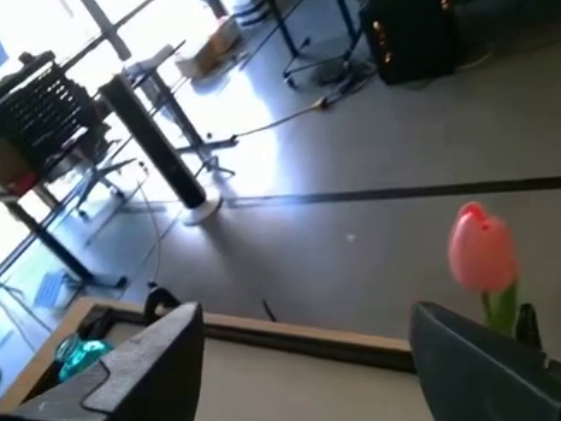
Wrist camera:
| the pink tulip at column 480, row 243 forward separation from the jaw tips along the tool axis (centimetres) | 10.4 |
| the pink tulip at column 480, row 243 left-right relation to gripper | right |
